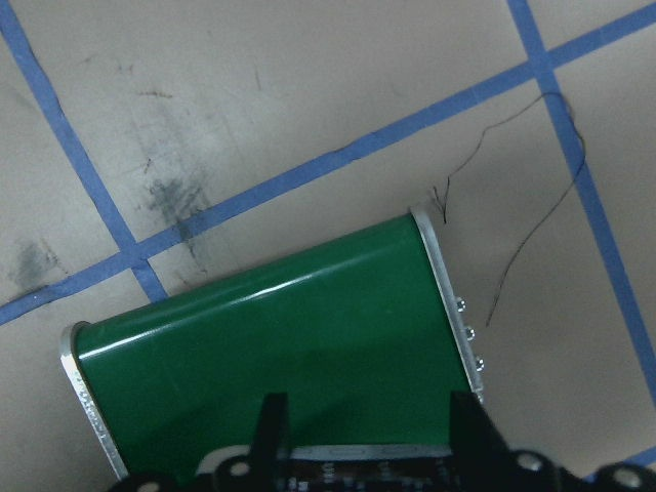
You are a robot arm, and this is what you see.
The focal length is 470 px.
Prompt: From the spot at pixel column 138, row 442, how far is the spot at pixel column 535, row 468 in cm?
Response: 16.4 centimeters

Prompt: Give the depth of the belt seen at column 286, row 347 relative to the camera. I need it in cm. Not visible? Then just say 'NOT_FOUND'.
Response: 19.9 centimeters

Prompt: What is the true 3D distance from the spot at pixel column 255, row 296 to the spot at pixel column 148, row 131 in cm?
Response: 11.9 centimeters

